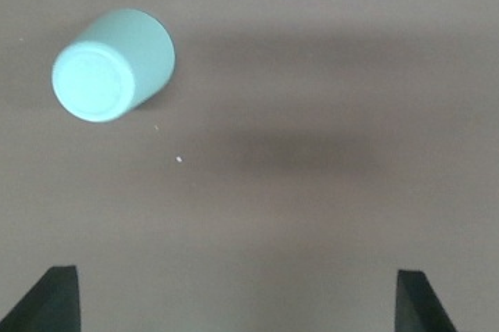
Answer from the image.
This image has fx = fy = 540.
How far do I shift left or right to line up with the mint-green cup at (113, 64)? Should be 9.5 cm left.
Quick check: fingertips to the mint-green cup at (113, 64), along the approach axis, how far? That'd be 19.5 cm.
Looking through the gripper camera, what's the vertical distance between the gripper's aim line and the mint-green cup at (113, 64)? Looks like 5.2 cm up.
